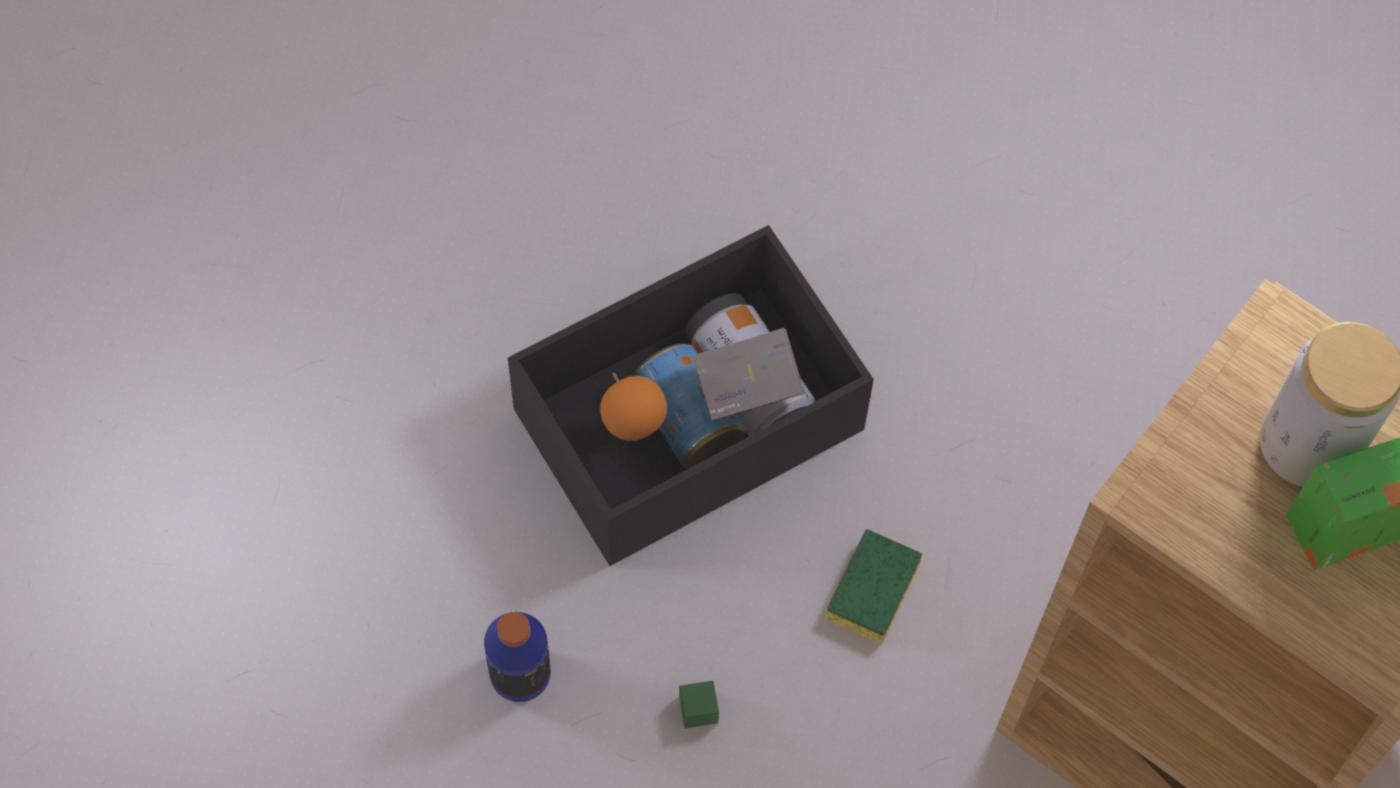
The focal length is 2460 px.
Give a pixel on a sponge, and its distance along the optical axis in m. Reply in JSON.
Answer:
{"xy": [873, 586], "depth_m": 2.417}

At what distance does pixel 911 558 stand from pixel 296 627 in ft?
1.999

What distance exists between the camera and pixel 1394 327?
2584 millimetres

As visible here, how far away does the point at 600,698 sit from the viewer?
2.394 metres

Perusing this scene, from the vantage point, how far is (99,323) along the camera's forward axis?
8.395 feet

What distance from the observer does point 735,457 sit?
238.8 cm

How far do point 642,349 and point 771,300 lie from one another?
14.5 cm

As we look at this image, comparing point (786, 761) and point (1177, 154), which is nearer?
point (786, 761)

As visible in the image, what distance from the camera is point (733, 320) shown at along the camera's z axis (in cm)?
248.6

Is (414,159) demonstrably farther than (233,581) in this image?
Yes

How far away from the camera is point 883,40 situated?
2.727m

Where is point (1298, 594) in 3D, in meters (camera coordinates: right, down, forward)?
(0.449, 0.150, 1.846)

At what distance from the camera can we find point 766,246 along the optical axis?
250.0 centimetres

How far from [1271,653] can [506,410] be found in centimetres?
86.0

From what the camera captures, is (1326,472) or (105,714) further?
(105,714)

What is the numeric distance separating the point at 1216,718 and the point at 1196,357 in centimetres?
50.3

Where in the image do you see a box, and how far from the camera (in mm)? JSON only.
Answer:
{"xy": [748, 374], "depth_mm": 2406}

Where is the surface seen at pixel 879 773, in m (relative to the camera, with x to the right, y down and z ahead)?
(0.173, 0.365, 2.367)

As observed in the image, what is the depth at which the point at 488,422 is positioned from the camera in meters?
2.519
